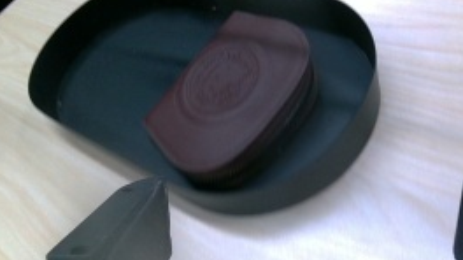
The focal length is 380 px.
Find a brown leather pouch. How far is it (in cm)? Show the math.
Pixel: (235, 102)
Edge pixels: (180, 169), (298, 27)
Span in the image = sqrt((298 - 180)^2 + (169 - 27)^2) = 185 px
Real span: about 10.6 cm
Depth = focal length * real span / span in the image = 380 * 10.6 / 185 = 21.8 cm
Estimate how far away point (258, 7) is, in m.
0.283
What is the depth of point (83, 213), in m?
0.256
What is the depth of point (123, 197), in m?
0.088
